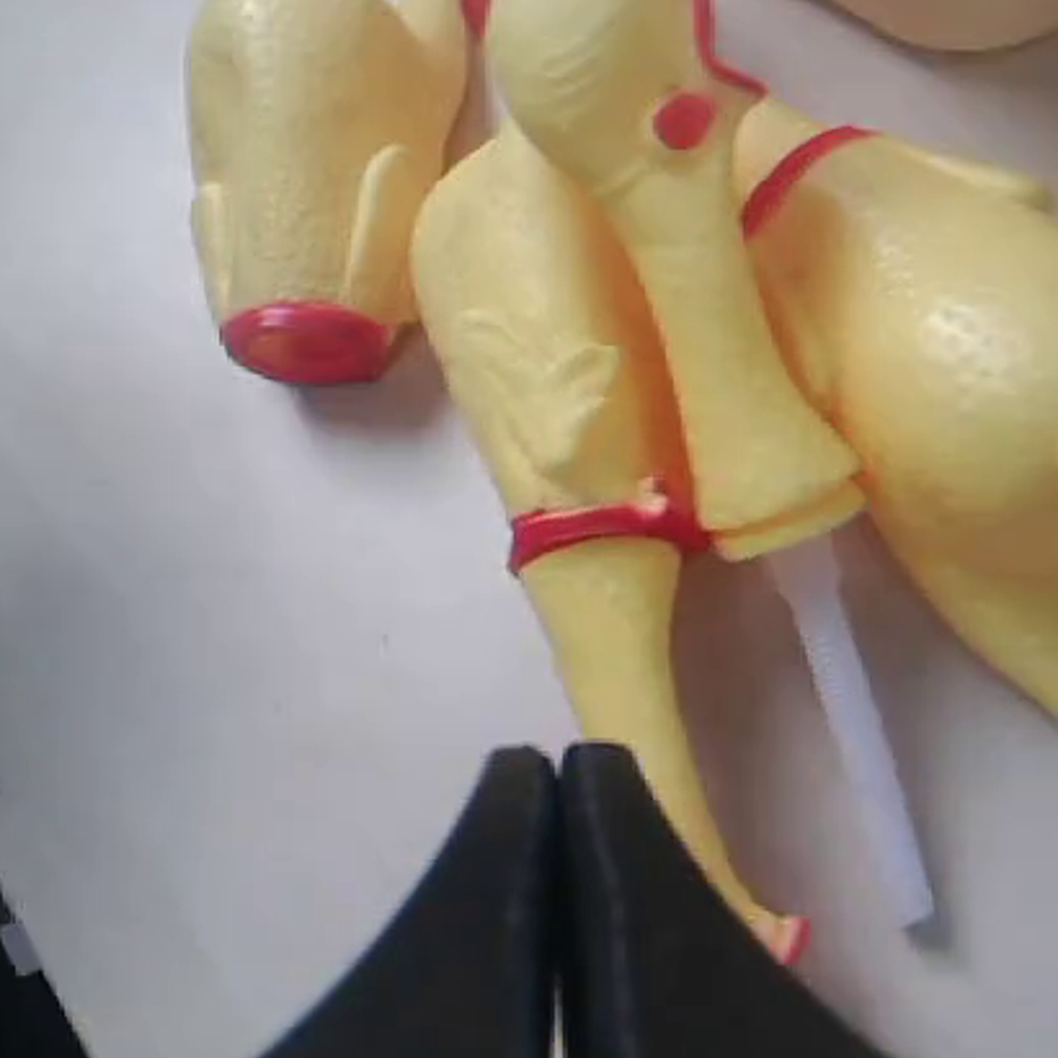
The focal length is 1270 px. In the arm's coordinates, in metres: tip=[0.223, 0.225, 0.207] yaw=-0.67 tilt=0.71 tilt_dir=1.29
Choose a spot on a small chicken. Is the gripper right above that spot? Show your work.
Small chicken: pixel (323, 86)
Going straight down, the gripper lands at: (806, 869)
Gap right in the image ≈ -0.124 m
Gap up in the image ≈ 0.217 m
Image right, in the arm's axes = (cos(yaw), sin(yaw)) = (cos(-0.67), sin(-0.67)) = (0.784, -0.621)
Image up, in the arm's axes = (-sin(yaw), cos(yaw)) = (0.621, 0.784)
Move = gap right × image right + gap up × image up = -0.124 × (0.784, -0.621) + 0.217 × (0.621, 0.784) = (0.038, 0.247) m
Goal = tip + move = (0.223, 0.225) + (0.038, 0.247) = (0.261, 0.472) m
Length of the move = √(0.038² + 0.247²) = 0.250 m
Lined up (within 0.02 m)? 0.250 ≥ 0.02, so no
